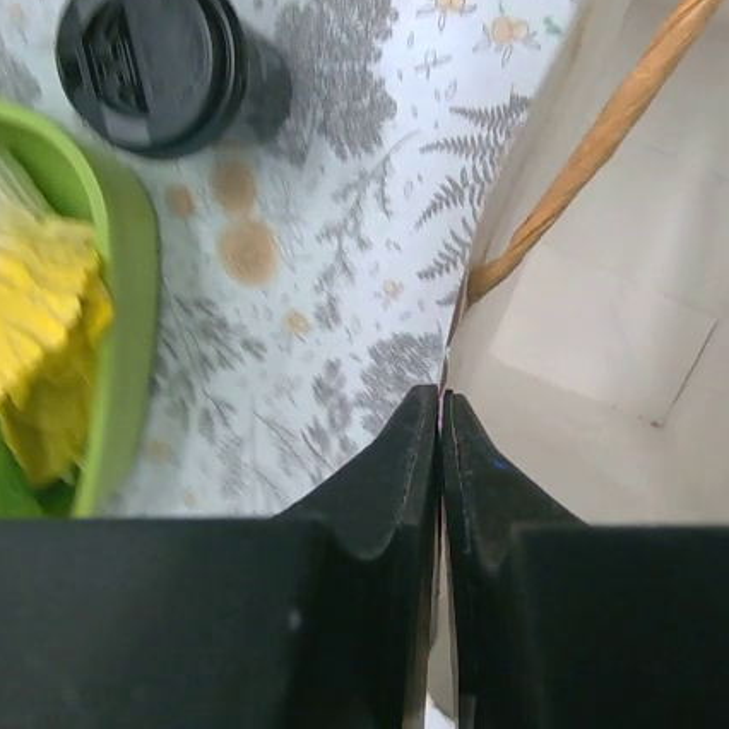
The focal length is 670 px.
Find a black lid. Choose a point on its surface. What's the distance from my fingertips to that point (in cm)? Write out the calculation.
Where the fingertips would meet: pixel (439, 405), depth ≈ 14.9 cm
Black lid: pixel (148, 40), depth ≈ 29.8 cm
Ahead = object depth − fingertip depth = 29.8 − 14.9 = 14.9 cm
Right of the fingertips ≈ -13.2 cm
Down from the fingertips ≈ -14.5 cm
Total distance = √(ahead² + right² + down²) = √(14.9² + (-13.2)² + (-14.5)²) = 24.6 cm
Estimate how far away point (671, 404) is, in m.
0.386
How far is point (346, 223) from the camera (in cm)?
40.1
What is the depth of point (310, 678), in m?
0.033
